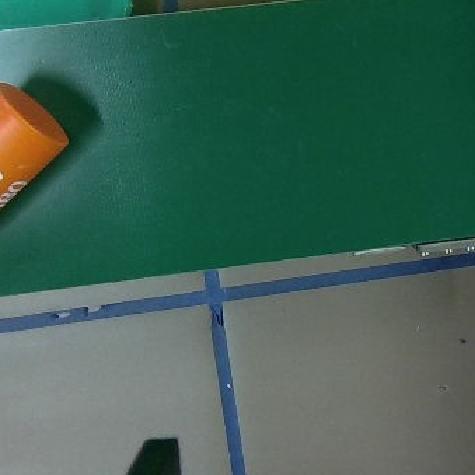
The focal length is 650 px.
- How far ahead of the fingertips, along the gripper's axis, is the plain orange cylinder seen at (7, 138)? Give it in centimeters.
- 19.0 cm more.
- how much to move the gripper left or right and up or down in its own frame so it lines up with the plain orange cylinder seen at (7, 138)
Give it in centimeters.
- Shift 17.9 cm to the left and 7.7 cm up.
